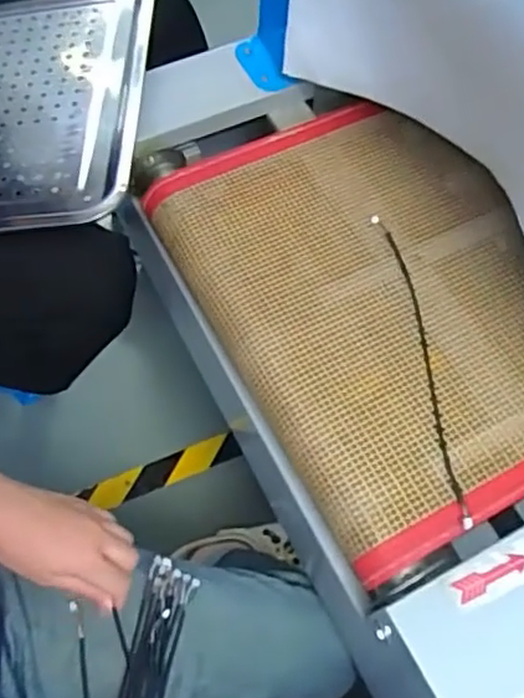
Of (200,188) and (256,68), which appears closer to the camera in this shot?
(200,188)

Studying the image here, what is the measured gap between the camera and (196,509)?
1.082 metres

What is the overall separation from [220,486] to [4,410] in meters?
0.392

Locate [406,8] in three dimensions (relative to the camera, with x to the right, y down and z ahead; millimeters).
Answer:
(114, -270, 538)

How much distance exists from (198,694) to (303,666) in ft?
0.302

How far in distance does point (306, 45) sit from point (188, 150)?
0.156 meters

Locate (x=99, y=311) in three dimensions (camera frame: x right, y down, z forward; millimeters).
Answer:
(-155, -37, 655)

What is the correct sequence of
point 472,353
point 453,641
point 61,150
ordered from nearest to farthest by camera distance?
point 453,641
point 472,353
point 61,150

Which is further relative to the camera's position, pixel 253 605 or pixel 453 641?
pixel 253 605

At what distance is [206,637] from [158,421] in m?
0.634

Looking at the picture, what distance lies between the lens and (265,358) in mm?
590

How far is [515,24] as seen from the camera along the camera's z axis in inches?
17.71

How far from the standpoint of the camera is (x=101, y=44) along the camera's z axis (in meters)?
0.711

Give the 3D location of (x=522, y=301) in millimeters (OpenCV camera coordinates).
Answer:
(226, -43, 618)

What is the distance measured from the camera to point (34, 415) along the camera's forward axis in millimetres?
1176

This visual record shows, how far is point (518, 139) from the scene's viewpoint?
0.531 m

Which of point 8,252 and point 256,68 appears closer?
point 8,252

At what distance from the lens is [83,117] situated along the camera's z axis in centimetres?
66.6

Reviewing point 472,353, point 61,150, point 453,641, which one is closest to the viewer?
point 453,641

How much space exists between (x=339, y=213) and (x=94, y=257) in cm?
22.9

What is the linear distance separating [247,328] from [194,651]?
263mm

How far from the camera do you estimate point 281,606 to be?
0.616m

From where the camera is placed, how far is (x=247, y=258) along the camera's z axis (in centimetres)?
61.9
